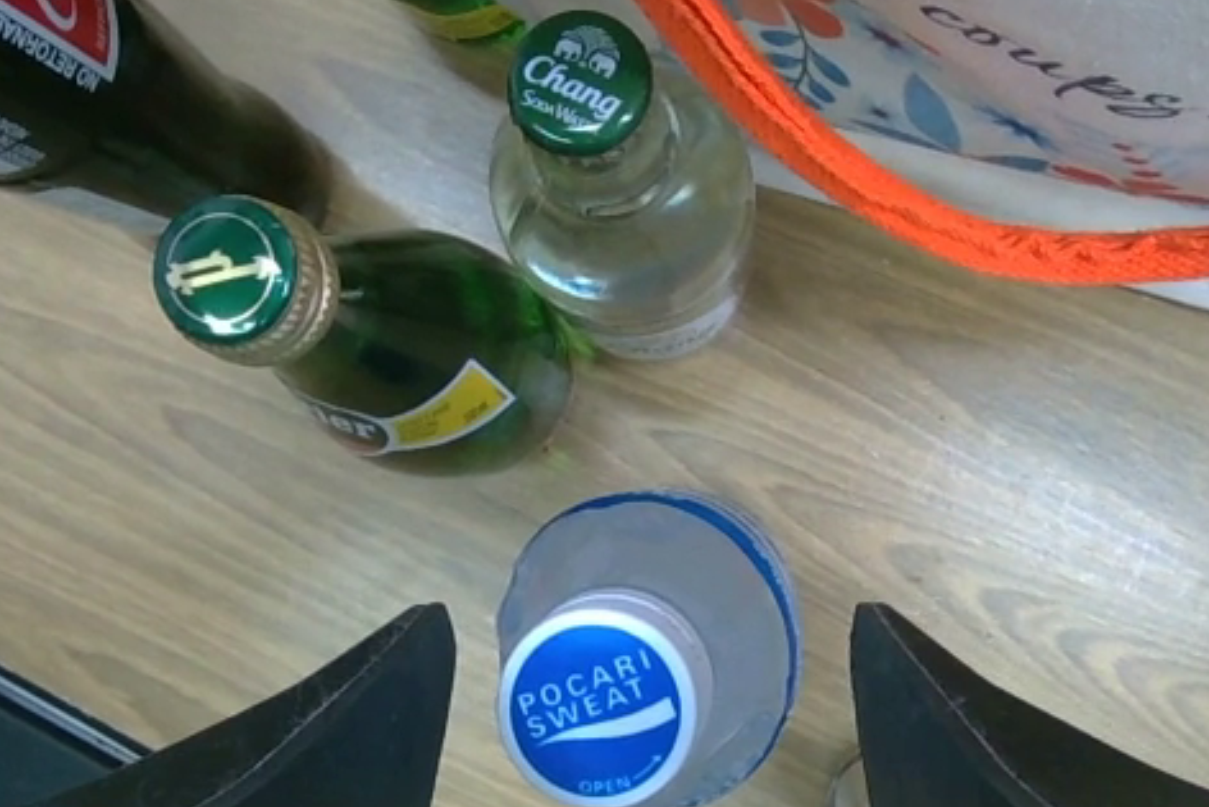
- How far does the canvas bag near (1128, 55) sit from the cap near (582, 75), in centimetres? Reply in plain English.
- About 9.3 cm, straight-line.
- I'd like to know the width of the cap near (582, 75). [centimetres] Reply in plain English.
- That'd be about 2.6 cm.
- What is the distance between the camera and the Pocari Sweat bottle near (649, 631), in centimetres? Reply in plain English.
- I'd say 14.4 cm.
